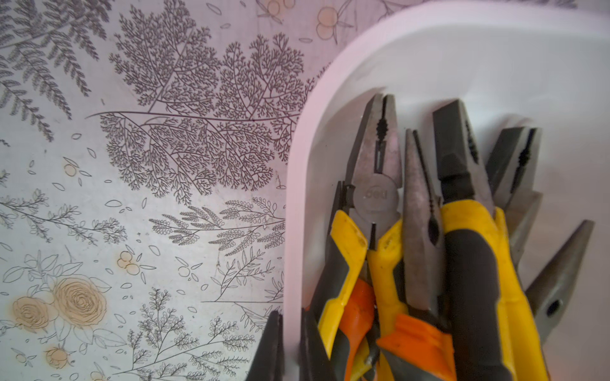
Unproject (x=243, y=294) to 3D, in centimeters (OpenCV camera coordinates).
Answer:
(-3.9, 6.6, 15.6)

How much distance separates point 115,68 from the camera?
4.96 inches

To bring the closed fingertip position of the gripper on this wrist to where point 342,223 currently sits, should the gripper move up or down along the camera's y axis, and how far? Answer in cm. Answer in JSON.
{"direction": "up", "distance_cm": 3.9}

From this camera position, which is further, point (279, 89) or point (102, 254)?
point (102, 254)

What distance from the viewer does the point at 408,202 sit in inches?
3.74

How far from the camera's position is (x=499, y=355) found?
0.07m

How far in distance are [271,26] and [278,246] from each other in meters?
0.13

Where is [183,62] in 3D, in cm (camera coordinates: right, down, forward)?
(-6.7, -7.4, 12.5)

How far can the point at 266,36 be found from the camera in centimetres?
12.2

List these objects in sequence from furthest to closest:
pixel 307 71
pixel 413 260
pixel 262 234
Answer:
1. pixel 262 234
2. pixel 307 71
3. pixel 413 260

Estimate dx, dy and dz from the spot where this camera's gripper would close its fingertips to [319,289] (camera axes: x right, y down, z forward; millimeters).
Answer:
(10, -10, 6)

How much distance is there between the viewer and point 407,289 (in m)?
0.09

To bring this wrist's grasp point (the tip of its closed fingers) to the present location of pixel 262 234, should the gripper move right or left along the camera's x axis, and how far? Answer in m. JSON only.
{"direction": "left", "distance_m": 0.024}

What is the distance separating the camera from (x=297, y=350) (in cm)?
8.0

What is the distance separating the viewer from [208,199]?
0.14 meters

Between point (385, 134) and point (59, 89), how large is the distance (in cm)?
19.0

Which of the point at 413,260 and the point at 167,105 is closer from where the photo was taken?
the point at 413,260

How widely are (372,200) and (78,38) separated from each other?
0.18m

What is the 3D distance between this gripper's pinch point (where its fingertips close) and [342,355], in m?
0.03

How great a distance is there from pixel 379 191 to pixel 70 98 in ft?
0.61

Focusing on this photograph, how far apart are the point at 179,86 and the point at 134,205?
79 mm

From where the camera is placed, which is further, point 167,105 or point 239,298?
point 239,298

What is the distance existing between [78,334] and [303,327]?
198mm

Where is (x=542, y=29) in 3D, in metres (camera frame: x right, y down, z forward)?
(0.072, -0.046, 0.063)

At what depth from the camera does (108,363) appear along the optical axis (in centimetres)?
16.9

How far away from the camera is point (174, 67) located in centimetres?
12.6

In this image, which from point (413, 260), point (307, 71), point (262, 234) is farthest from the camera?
point (262, 234)
